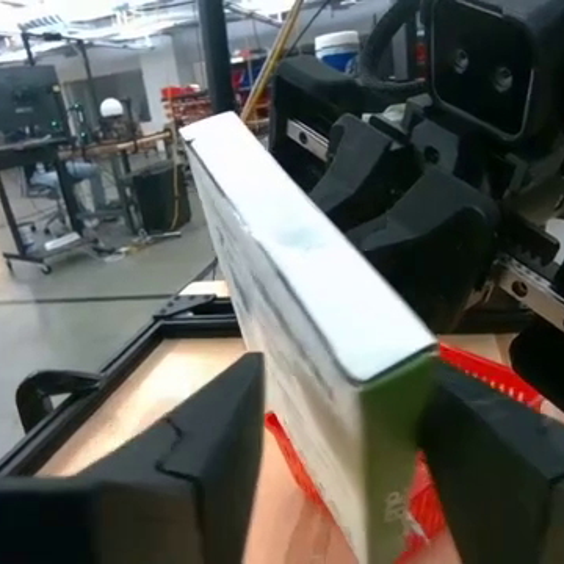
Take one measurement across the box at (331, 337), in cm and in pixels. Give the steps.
Physical size ≈ 8.9 cm
Endpoints: (204, 121), (411, 474)
Size in the image = √((411 - 204)² + (474 - 121)²) = 409 px
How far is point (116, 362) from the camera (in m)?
0.512
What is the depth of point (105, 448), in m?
0.411
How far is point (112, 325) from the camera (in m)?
2.729
